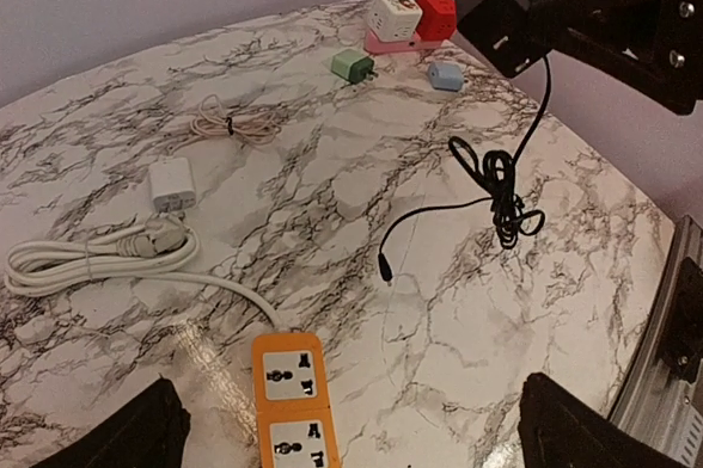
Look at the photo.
the orange power strip at <298, 441> left or right of hand - left
